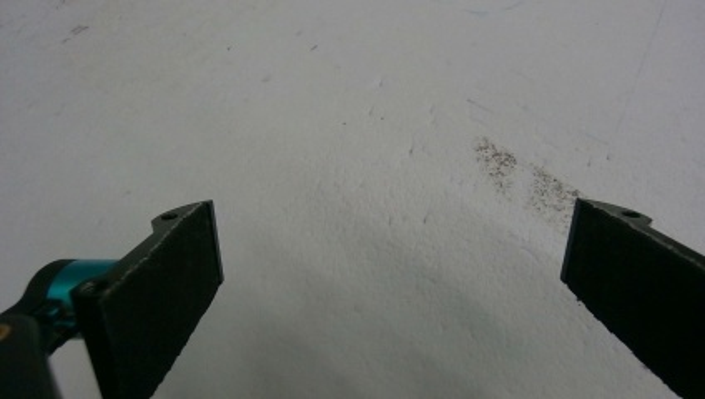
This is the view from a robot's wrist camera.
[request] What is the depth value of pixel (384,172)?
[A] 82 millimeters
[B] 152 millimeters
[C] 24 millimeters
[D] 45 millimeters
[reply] [B]
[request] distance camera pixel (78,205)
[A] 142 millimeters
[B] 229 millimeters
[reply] [A]
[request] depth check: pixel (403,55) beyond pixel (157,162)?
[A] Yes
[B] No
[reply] [A]
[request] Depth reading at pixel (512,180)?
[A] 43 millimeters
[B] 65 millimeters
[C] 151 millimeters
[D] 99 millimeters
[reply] [C]
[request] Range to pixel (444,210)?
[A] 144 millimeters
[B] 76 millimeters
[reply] [A]
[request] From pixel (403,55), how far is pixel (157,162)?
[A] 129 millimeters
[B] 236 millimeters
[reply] [A]
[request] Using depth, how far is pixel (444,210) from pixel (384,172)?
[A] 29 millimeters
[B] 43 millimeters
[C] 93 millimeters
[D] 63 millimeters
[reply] [A]
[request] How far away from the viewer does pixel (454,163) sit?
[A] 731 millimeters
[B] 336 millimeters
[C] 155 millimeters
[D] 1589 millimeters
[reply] [C]
